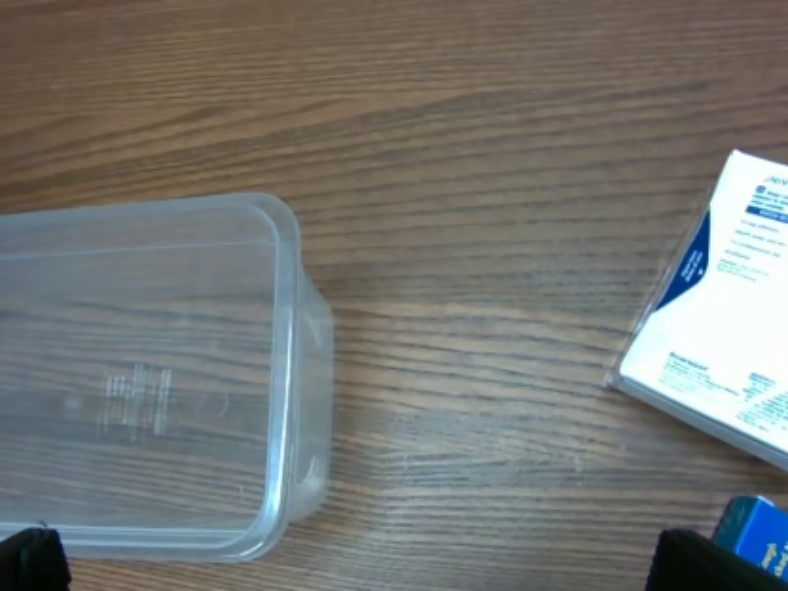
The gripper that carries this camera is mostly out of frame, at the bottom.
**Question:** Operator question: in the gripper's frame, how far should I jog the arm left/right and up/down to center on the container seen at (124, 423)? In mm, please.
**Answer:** left 124 mm, down 109 mm

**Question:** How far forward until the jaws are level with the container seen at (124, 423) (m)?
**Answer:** ~0.212 m

